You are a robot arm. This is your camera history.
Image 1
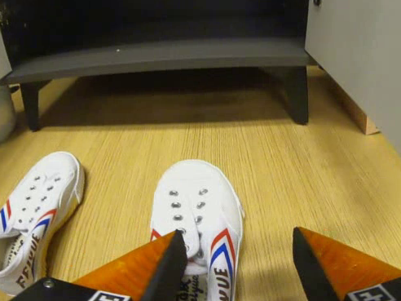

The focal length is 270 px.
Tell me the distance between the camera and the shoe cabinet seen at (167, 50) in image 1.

Around 33.5 cm.

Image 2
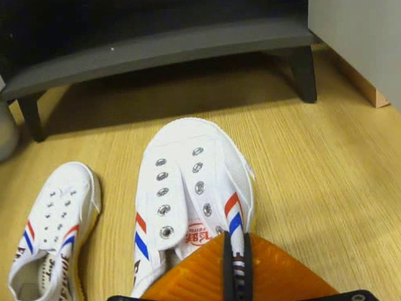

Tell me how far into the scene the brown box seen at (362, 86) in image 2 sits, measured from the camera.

I'd say 36.0 cm.

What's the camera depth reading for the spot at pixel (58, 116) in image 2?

That's 47.0 cm.

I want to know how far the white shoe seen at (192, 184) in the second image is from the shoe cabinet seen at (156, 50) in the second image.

Roughly 21.7 cm.

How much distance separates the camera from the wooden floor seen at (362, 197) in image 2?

25.0 cm.

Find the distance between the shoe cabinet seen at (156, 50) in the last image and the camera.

It's 30.0 cm away.

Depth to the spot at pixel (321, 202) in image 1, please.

Approximately 27.5 cm.

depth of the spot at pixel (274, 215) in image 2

About 26.2 cm.

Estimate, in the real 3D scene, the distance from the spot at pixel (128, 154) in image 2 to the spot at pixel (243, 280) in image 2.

I'd say 29.5 cm.

